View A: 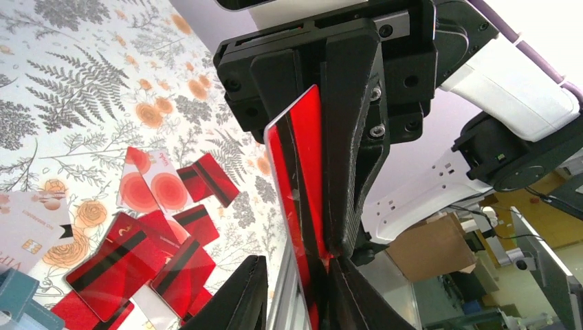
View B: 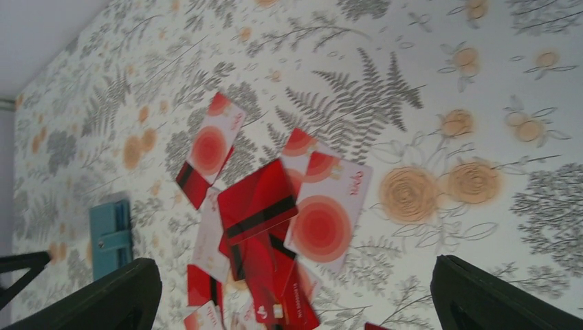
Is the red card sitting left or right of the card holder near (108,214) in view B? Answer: Right.
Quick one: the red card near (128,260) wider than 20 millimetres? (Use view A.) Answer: Yep.
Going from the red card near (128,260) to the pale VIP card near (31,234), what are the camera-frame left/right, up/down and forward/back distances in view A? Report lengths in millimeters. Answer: Left: 53 millimetres, up: 40 millimetres and back: 54 millimetres.
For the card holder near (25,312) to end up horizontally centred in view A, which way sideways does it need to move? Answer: Right.
